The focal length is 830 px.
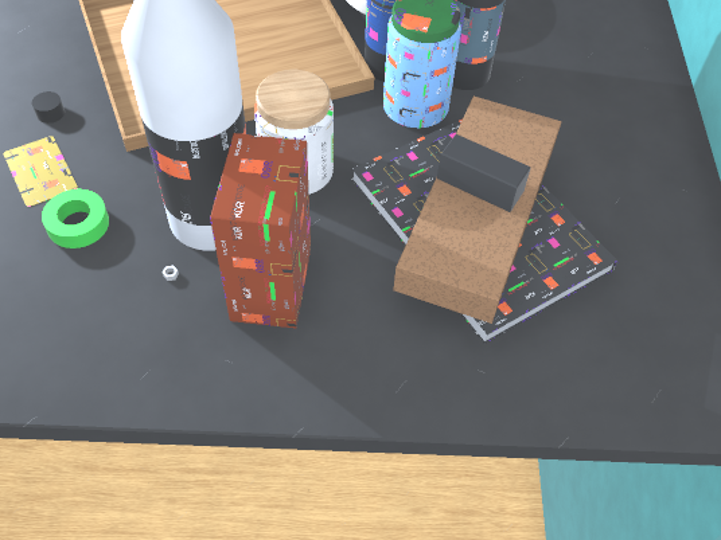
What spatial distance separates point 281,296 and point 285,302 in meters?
0.011

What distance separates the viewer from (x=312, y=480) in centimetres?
166.8

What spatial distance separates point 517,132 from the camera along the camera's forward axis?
84.5 centimetres

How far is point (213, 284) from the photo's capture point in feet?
2.615

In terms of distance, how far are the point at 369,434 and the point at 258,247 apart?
7.41 inches

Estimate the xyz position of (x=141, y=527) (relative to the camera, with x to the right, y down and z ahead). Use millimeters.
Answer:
(-423, 498, 1605)

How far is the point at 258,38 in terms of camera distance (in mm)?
1000

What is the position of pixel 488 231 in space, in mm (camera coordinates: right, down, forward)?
(120, -36, 770)

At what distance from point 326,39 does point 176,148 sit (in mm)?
367

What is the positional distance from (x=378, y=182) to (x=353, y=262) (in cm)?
9.6

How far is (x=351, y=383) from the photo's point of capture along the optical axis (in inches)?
29.13

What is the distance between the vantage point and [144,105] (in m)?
0.676

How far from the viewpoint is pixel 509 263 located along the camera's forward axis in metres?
0.749

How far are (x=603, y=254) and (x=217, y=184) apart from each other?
0.378m

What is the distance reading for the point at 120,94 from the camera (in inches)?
36.91

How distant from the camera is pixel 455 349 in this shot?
2.502 ft

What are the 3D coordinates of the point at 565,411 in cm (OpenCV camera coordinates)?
(18.2, 12.6, 73.0)

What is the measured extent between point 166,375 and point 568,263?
1.291 ft
